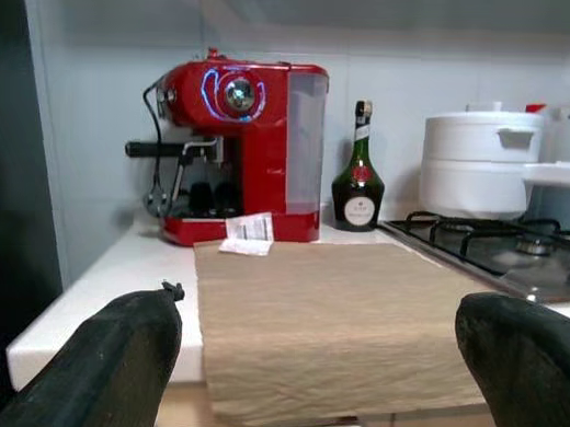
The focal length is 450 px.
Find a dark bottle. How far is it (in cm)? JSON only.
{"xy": [356, 152], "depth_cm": 82.7}
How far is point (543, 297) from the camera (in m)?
0.465
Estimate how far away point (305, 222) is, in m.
0.715
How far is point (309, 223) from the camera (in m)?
0.720
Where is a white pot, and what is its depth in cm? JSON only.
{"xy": [477, 152], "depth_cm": 70.7}
